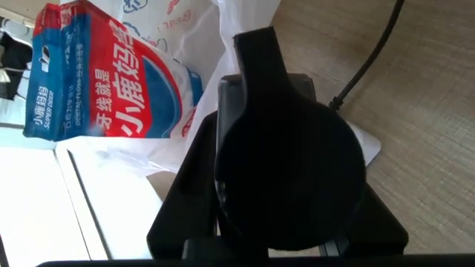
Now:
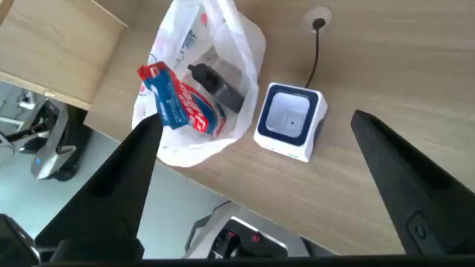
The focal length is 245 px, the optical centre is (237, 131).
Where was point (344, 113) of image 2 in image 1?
[420, 183]
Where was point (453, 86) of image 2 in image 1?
out of view
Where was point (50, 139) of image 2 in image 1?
hidden
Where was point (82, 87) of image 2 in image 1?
hidden
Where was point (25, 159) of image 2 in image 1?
hidden
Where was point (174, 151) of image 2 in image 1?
[103, 155]
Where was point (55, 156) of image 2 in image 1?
hidden
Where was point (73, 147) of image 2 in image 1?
hidden
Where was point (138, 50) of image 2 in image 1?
out of view
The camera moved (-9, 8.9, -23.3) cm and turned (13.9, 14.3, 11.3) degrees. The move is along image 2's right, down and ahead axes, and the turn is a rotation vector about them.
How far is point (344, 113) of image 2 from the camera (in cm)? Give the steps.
Same point in image 1: (420, 183)
Lens distortion: small
Without the rotation = (420, 183) rotated by (-13.9, -14.3, -11.3) degrees = (357, 207)
Shift in y = 207 − 113 = 94 px
Pixels from centre = 207 − 131 = 76 px
Depth = (focal length × move down − pixels from centre × move ahead) ÷ shift = (245 × 8.9 − 76 × (-23.3)) ÷ 94 = (2180.5 − (-1770.8)) ÷ 94 = 3951.3 ÷ 94 = 42.0 cm
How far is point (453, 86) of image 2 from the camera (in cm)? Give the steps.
Same point in image 1: out of view, so can't triangulate
Estimated depth ≈ 36.3 cm
